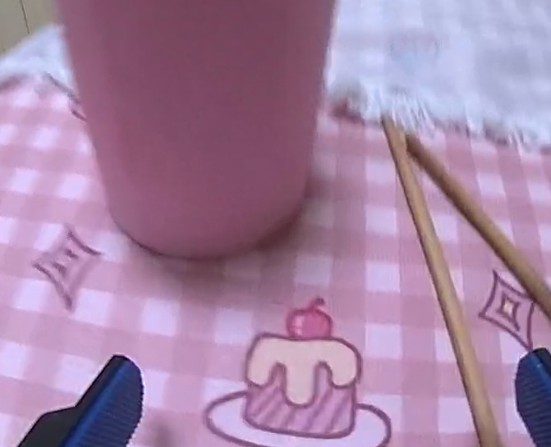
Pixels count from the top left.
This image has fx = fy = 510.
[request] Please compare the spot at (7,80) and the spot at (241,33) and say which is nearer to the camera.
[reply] the spot at (241,33)
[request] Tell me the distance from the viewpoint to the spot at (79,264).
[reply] 17.1 cm
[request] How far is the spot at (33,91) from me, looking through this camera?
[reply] 22.2 cm
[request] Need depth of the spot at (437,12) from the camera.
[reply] 27.5 cm
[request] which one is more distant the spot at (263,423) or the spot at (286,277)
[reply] the spot at (286,277)
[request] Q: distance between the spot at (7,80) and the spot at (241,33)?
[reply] 18.0 cm
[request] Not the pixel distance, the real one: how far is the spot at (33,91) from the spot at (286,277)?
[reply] 15.7 cm
